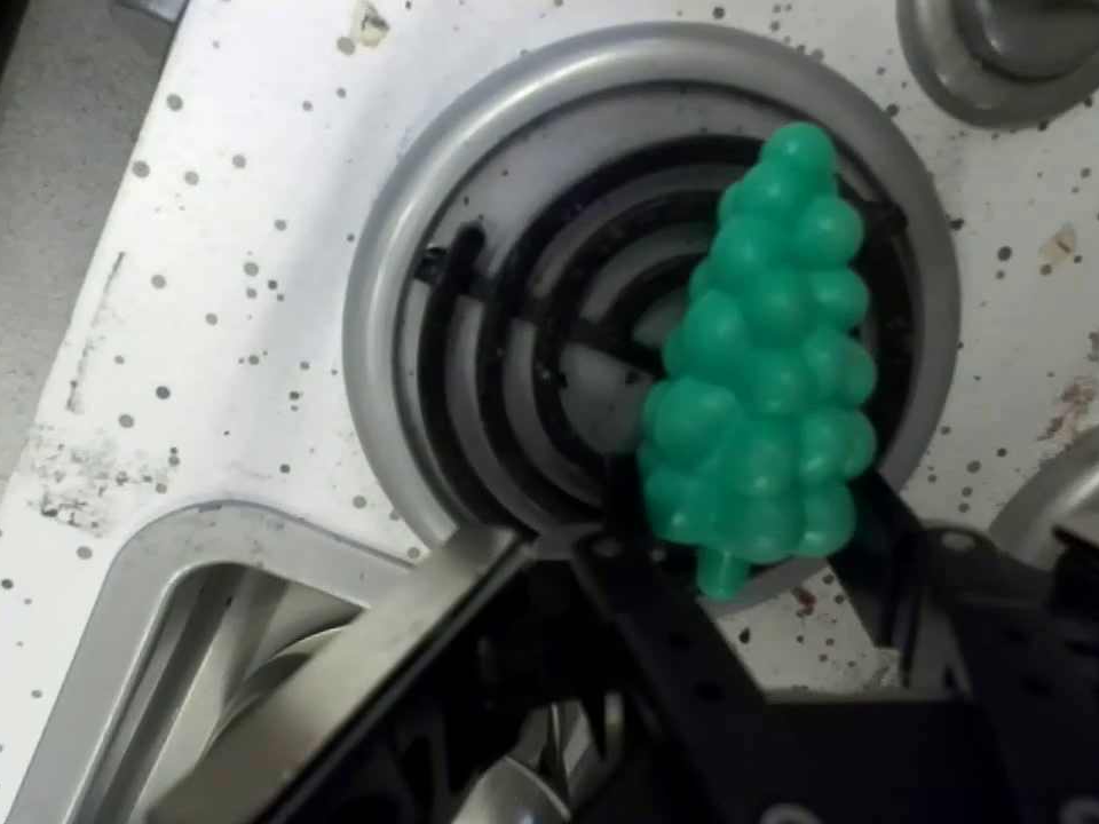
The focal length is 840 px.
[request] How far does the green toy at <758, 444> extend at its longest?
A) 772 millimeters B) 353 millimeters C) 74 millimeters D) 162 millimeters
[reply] C
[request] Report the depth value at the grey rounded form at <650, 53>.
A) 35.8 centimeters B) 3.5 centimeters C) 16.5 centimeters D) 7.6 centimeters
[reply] C
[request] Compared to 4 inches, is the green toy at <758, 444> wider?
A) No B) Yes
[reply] A
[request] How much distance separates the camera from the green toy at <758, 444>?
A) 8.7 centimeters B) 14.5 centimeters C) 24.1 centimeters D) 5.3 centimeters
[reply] B
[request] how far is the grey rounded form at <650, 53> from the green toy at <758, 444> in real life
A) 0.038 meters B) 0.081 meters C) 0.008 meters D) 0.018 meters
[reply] B
